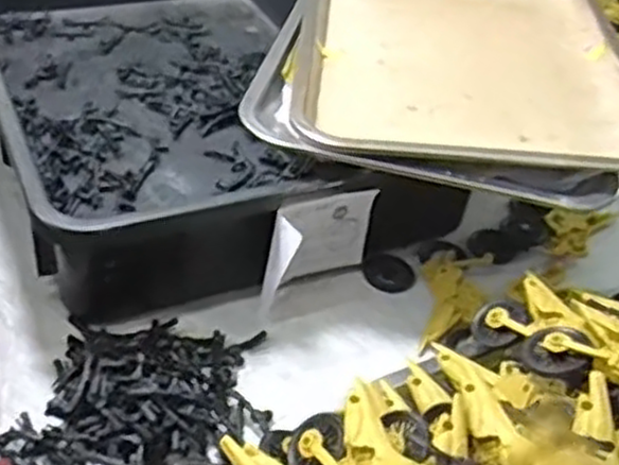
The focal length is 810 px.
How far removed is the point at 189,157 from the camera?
0.708m

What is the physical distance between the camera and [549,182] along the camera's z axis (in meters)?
0.565

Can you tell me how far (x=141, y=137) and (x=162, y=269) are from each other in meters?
0.224

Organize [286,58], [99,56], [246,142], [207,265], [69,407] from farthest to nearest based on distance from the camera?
1. [99,56]
2. [246,142]
3. [286,58]
4. [207,265]
5. [69,407]

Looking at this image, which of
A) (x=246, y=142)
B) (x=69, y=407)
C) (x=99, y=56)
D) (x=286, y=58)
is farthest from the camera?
(x=99, y=56)

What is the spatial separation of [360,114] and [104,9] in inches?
17.81

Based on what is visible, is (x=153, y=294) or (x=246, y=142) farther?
(x=246, y=142)

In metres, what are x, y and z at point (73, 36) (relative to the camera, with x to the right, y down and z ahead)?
(-0.255, -0.212, 0.861)

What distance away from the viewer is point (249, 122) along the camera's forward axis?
1.844 ft

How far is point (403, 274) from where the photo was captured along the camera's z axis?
62.6 centimetres

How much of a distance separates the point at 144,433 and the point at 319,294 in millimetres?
184

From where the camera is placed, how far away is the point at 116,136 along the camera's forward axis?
0.721 m

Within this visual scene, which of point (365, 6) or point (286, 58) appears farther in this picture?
point (365, 6)

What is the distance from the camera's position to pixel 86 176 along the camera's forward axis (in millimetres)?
664

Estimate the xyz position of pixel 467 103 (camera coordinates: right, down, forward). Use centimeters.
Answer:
(12.0, -9.7, 61.0)

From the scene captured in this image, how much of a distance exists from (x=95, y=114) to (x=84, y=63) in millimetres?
105

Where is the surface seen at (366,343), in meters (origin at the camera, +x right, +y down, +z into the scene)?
(0.039, 0.077, 0.567)

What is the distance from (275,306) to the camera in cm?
58.5

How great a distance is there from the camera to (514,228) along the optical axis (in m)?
0.660

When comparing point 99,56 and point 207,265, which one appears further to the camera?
point 99,56

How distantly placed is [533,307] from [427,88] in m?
0.199

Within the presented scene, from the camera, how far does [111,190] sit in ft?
2.153

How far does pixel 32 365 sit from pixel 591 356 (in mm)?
340
